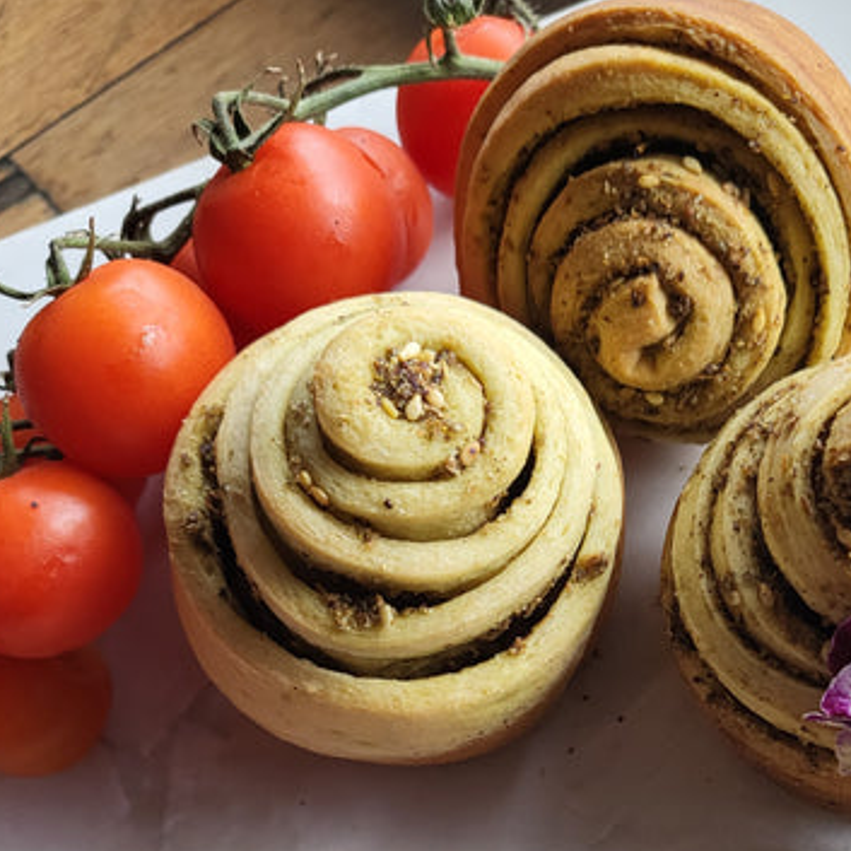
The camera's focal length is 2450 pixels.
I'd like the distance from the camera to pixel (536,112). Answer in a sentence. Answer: The depth is 0.421 meters.
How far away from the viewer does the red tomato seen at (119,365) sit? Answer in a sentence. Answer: The red tomato seen at (119,365) sits about 0.428 meters away.
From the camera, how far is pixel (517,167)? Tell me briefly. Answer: About 0.430 meters.
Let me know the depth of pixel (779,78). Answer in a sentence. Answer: The camera is 0.415 meters from pixel (779,78).
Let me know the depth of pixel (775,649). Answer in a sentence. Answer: The depth is 0.409 meters.
